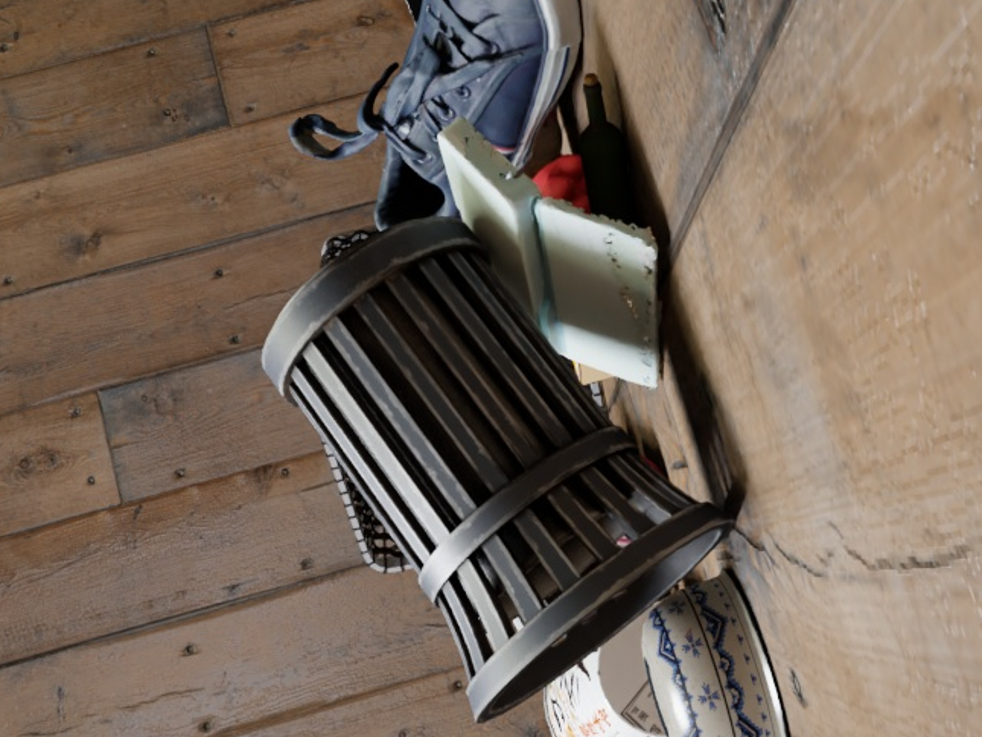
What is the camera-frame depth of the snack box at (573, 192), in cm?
95.3
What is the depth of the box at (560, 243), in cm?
79.1
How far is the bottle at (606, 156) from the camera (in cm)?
75.5
